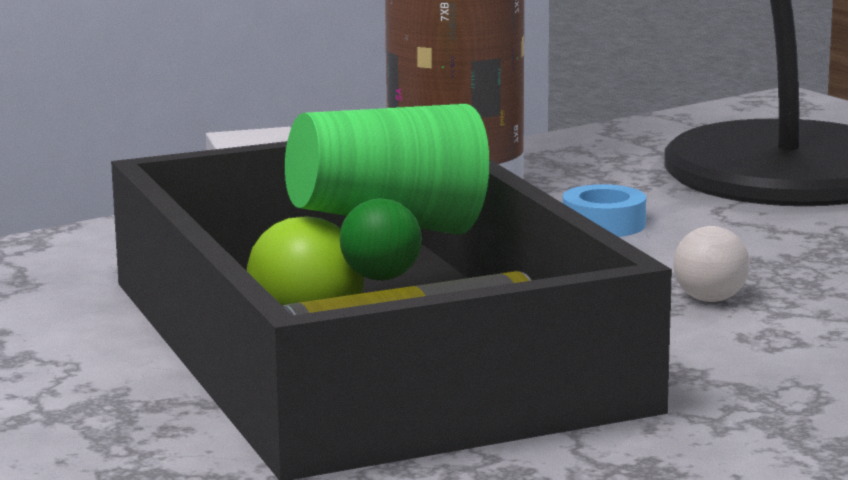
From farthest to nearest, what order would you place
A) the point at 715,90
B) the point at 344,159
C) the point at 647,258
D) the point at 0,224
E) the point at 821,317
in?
the point at 715,90, the point at 0,224, the point at 821,317, the point at 344,159, the point at 647,258

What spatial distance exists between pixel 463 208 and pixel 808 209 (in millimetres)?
328

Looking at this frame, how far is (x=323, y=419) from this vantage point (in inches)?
36.58

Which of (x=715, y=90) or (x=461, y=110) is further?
(x=715, y=90)

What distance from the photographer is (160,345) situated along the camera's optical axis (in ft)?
3.602

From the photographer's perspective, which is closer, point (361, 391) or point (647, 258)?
point (361, 391)

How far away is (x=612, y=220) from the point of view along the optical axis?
126.7cm

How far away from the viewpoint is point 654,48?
540.6cm

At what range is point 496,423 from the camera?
96.5 centimetres

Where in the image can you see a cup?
(392, 162)

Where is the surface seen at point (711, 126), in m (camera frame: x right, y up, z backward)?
(0.205, 0.081, -1.455)

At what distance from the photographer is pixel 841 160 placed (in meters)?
1.366

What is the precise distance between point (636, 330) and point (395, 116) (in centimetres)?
18.9

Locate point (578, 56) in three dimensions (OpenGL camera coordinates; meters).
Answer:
(0.403, 0.479, -5.324)

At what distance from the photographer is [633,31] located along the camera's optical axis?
561.2 cm

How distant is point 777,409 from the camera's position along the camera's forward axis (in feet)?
3.297

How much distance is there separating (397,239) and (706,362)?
0.574 ft

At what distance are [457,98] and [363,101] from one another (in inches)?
22.28
